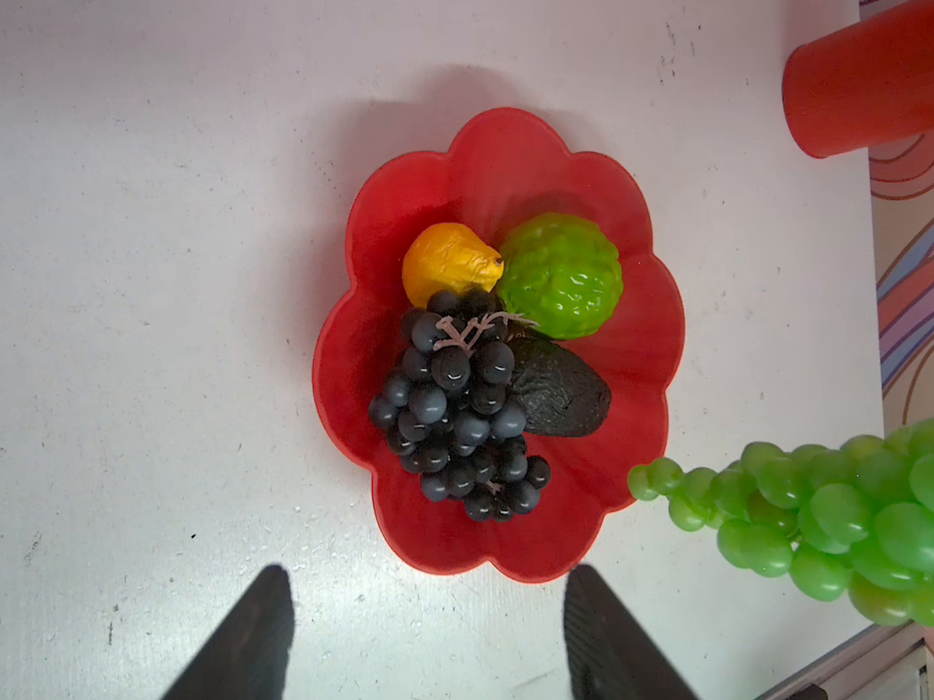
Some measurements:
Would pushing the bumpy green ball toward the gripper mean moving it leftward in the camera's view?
yes
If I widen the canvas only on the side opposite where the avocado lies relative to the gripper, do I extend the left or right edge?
left
